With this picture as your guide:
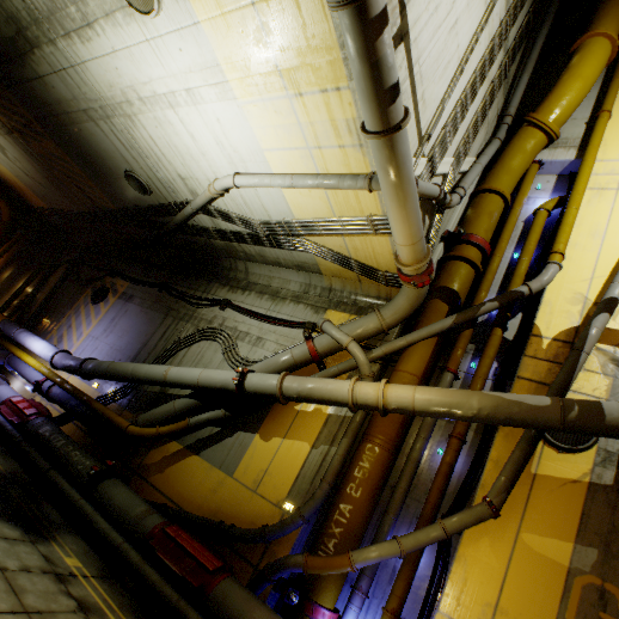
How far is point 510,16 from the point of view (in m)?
9.43

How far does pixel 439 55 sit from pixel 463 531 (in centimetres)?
792

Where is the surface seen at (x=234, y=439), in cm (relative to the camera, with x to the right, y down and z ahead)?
(-169, 292, 829)

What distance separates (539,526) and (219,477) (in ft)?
19.0

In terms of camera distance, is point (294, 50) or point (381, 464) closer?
point (294, 50)

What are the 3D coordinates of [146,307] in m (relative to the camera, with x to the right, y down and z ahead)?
(-5.41, -0.02, 12.35)

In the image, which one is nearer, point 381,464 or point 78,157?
point 381,464

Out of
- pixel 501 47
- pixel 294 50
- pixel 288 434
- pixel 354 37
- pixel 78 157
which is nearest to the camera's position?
pixel 354 37

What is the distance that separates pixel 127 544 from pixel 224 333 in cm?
541

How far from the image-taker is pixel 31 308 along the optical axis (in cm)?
1513

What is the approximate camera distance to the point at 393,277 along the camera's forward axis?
27.2 feet

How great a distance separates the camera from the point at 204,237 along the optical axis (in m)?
11.0

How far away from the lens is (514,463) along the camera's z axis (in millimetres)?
5908

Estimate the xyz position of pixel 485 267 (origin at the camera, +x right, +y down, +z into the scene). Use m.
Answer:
(4.10, -0.95, 9.29)

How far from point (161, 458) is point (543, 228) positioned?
10440mm

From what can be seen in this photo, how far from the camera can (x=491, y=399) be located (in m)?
5.82

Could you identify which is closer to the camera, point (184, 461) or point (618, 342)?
point (618, 342)

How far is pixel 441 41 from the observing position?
697 centimetres

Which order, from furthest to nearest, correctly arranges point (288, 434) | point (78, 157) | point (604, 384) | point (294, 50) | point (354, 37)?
1. point (78, 157)
2. point (288, 434)
3. point (604, 384)
4. point (294, 50)
5. point (354, 37)

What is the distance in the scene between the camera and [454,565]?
571 centimetres

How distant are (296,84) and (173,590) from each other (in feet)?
25.0

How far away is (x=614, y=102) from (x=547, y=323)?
22.6 ft

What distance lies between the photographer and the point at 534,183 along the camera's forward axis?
1031cm
